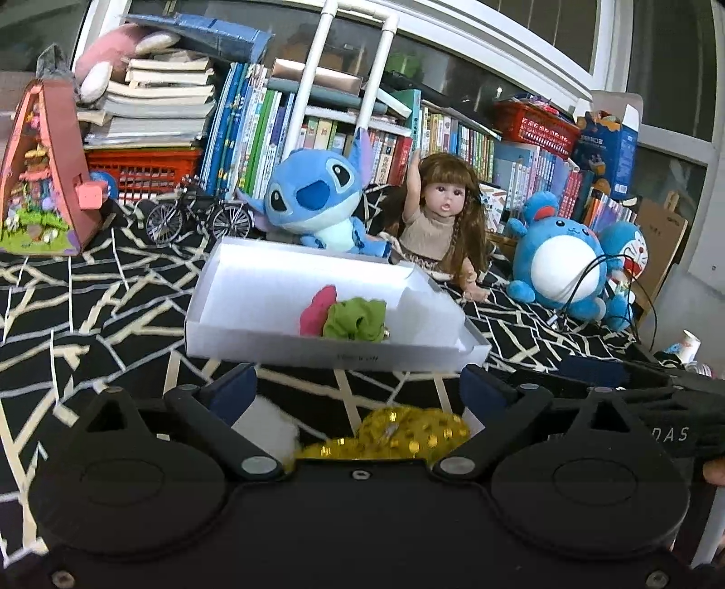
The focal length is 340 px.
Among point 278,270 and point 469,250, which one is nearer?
point 278,270

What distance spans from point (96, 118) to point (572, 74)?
1.127m

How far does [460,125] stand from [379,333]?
54.2 cm

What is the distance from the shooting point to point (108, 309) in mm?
267

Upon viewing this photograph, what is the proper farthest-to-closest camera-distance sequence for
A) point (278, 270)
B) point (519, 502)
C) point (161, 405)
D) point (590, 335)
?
point (590, 335) → point (278, 270) → point (161, 405) → point (519, 502)

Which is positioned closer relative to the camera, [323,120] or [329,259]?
[329,259]

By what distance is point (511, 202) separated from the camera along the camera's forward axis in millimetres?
677

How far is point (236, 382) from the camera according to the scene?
113mm

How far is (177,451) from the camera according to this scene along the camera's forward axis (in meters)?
0.057

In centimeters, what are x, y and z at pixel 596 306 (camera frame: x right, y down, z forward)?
(47.0, 4.1, 55.4)

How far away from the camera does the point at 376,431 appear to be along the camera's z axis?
202 millimetres

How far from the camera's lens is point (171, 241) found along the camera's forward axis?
1.511 ft

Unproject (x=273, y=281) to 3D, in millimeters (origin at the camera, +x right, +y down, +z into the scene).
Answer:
(-109, -6, 416)

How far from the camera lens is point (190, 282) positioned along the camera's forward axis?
1.194 feet

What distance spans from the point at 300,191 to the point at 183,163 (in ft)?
0.664

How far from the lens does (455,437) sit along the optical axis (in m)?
0.187

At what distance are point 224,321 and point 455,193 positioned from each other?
39.7cm

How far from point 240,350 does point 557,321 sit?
54.1 centimetres

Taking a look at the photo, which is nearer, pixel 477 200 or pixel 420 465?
pixel 420 465

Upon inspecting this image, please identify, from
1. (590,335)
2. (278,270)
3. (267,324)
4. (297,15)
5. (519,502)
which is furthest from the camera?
(297,15)

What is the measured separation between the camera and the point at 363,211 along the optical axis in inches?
23.41

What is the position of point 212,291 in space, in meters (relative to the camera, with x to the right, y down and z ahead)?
(-0.167, 0.005, 0.356)

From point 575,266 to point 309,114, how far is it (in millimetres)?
544
